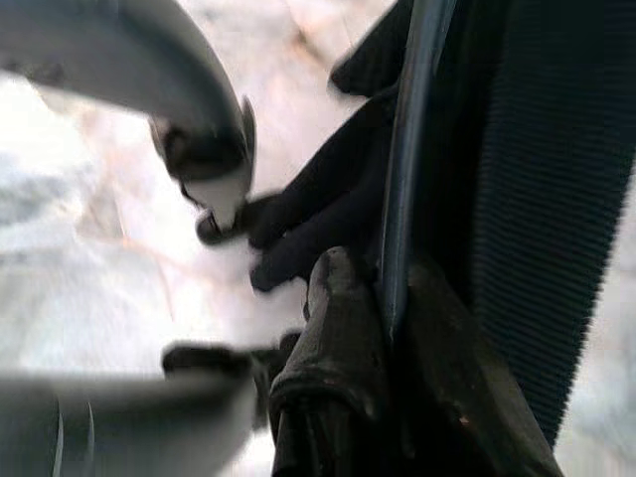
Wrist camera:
Give me the depth of pixel (103,45). I need it in inches.

8.9

Range to pixel (53,273) (inches)?

28.2

How much is the distance from pixel (103,45) to pixel (113,60) (inches)?

0.5

Along the viewing direction, how far away is pixel (191,326) (inches)?

26.8

What's the camera's distance to pixel (545,324) (inches)?

3.1

What is the Euclidean distance between pixel (69,426) and pixel (191,326) (inches)?

20.5

Please give distance of pixel (53,273) from pixel (545,324). I need it in inches.

32.5

